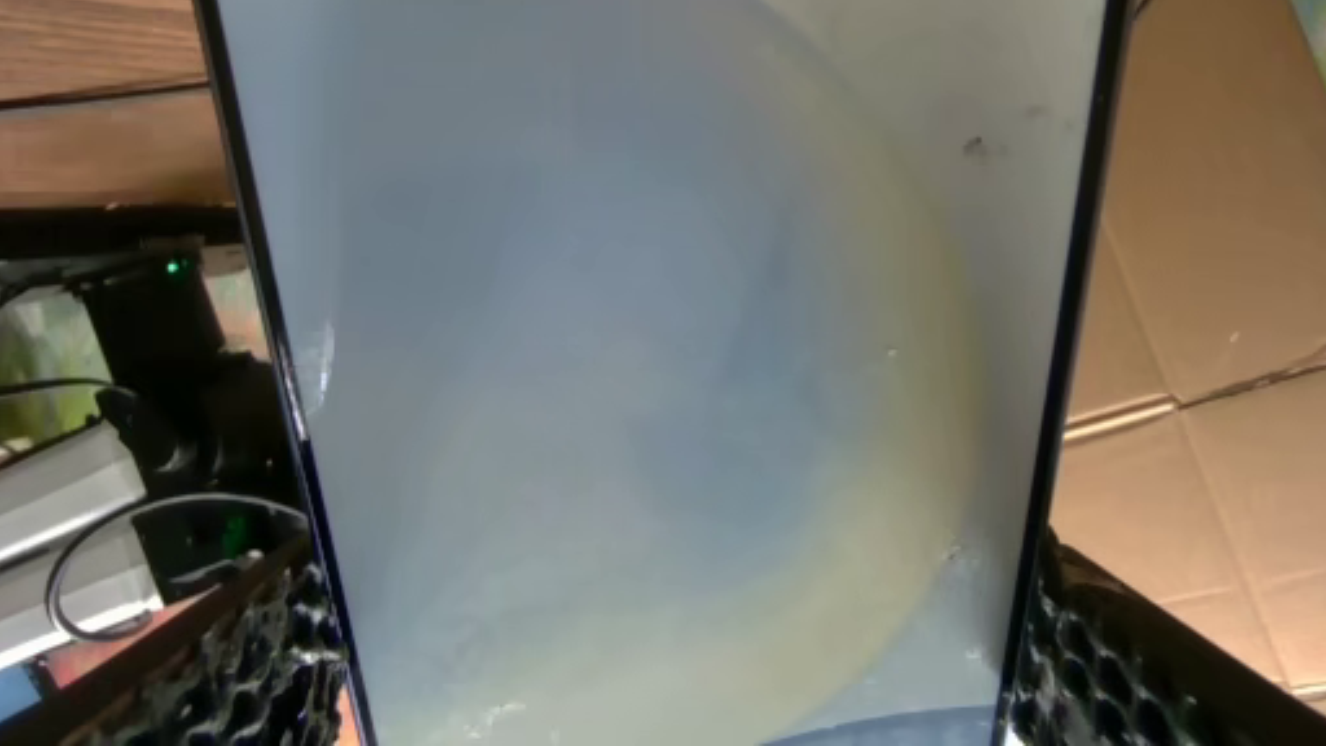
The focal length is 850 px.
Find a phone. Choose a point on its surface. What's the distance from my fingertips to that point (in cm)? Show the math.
Where the fingertips would meet: pixel (685, 579), depth ≈ 9.5 cm
Phone: pixel (666, 71), depth ≈ 6.8 cm
Ahead = object depth - fingertip depth = 6.8 - 9.5 = -2.7 cm
Right of the fingertips ≈ -0.1 cm
Down from the fingertips ≈ -5.1 cm
Distance = √(ahead² + right² + down²) = √((-2.7)² + (-0.1)² + (-5.1)²) = 5.8 cm
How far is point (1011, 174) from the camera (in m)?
0.07
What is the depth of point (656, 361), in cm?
7.7
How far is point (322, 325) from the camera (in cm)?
7.5
